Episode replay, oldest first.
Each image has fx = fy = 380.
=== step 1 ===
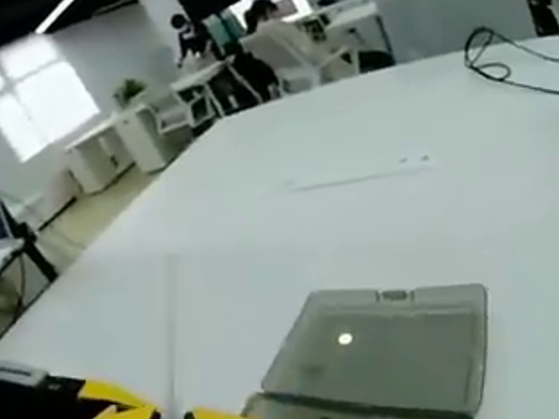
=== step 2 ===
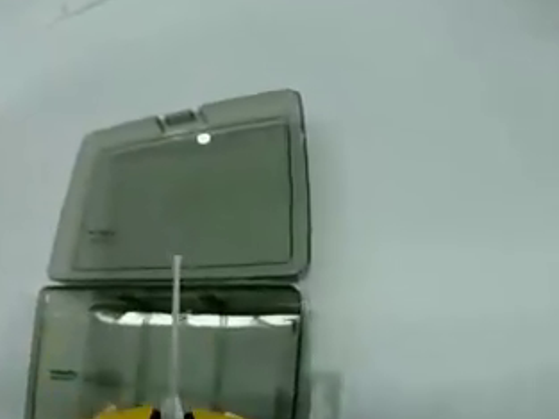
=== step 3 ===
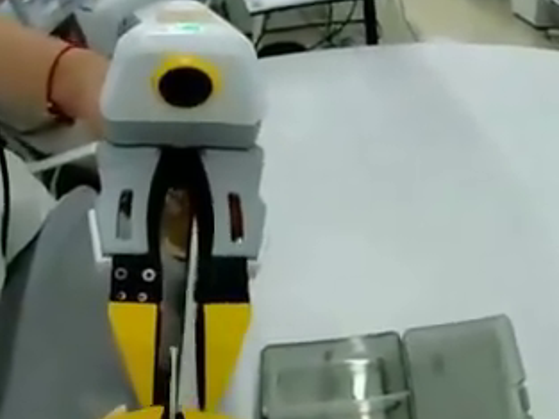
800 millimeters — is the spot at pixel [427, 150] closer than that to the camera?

Yes.

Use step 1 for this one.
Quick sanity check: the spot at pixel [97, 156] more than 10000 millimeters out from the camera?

No.

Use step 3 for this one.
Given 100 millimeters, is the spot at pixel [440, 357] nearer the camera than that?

No.

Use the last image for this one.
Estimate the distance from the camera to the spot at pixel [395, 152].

The depth is 506 millimeters.

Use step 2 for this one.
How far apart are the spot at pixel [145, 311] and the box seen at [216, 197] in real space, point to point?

approx 86 millimeters

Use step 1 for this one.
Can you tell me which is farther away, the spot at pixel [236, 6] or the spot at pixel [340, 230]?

My answer is the spot at pixel [236, 6].

